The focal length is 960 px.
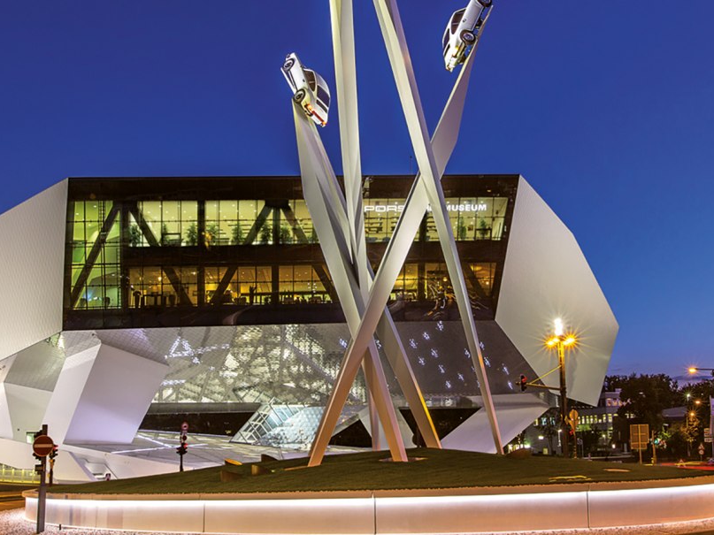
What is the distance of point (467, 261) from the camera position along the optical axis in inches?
2236

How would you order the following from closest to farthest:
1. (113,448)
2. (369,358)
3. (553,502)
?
(553,502), (369,358), (113,448)

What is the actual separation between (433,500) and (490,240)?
133ft

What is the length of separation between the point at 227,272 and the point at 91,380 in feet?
32.6

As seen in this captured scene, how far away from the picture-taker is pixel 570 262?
2273 inches

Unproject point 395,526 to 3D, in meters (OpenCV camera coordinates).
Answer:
(0.69, 4.67, 17.27)

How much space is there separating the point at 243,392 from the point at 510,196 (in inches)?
790

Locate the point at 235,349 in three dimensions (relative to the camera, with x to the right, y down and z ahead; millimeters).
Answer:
(-7201, 4894, 57257)

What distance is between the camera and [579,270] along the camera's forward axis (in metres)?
57.8

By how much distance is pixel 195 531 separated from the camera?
733 inches

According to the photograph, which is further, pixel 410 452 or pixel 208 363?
pixel 208 363

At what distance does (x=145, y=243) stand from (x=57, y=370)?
8965mm

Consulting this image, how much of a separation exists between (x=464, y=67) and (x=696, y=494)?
12597 mm

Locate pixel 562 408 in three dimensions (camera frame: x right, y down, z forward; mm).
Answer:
(6652, 4556, 30908)

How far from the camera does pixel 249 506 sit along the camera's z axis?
17.9 meters

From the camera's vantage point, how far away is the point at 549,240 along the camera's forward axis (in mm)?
57668

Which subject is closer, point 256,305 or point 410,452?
point 410,452

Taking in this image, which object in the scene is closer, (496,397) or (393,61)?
(393,61)

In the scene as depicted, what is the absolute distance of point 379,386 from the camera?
2477cm

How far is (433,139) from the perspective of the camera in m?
25.7

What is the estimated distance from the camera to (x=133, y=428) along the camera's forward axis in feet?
180

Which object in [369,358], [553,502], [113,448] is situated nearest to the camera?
[553,502]

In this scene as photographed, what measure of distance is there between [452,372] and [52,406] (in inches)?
907
